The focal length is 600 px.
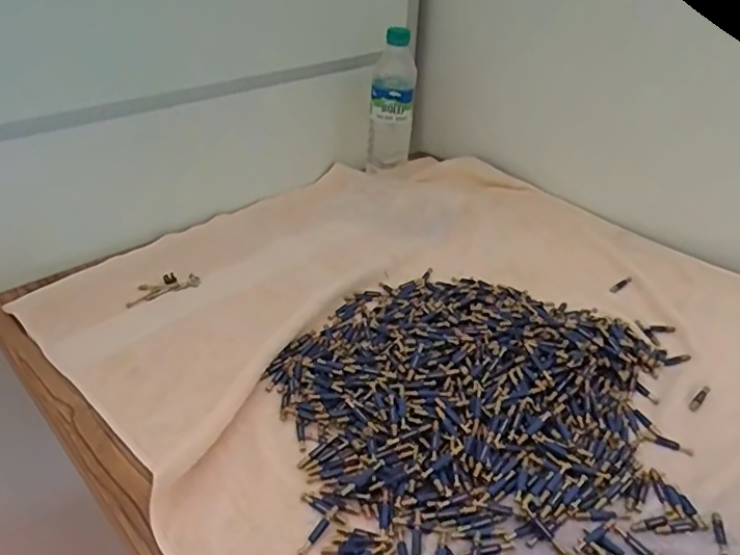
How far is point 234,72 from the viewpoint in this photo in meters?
0.75

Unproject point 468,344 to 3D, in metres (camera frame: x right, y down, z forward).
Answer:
(0.093, 0.063, 0.569)

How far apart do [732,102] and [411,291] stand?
37.4 cm

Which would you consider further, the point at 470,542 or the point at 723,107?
the point at 723,107

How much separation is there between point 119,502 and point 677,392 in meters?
0.48

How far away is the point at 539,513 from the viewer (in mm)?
441

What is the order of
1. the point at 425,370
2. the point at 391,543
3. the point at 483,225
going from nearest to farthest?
the point at 391,543 → the point at 425,370 → the point at 483,225

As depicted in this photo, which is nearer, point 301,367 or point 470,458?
point 470,458

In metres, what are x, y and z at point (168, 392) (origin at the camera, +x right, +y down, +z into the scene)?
(-0.178, 0.102, 0.535)

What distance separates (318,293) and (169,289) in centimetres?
16.8

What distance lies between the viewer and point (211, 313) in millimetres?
637

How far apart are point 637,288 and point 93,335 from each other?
23.37 inches

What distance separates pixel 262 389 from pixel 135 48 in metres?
0.32

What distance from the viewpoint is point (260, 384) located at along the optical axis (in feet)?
1.78

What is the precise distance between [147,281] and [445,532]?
42.4 cm

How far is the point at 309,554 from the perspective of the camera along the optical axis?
16.34 inches

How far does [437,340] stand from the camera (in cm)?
57.0

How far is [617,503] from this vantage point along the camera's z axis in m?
0.45

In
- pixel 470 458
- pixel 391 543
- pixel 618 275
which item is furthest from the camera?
pixel 618 275

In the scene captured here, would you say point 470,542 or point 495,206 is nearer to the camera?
point 470,542

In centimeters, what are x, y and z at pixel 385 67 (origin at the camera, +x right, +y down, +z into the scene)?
(2.1, -29.3, 83.5)

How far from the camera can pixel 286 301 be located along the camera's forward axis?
639mm

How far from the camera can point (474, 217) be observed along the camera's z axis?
81.3 cm
